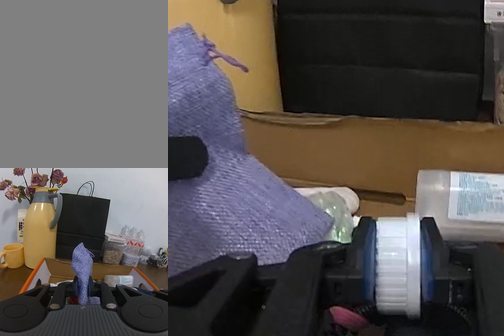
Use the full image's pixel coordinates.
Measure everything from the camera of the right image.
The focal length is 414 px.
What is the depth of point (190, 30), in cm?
18.7
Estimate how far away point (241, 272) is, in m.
0.08
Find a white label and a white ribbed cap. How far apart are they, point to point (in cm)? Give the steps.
White label: pixel (484, 199), depth: about 23.5 cm
White ribbed cap: pixel (395, 264), depth: about 10.5 cm
Difference across the image: about 5.2 cm
Depth difference = 23.5 - 10.5 = 13.0 cm
Distance = sqrt(difference across the image^2 + depth difference^2) = sqrt(5.2^2 + 13.0^2) = 14.0 cm
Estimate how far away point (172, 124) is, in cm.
16.4
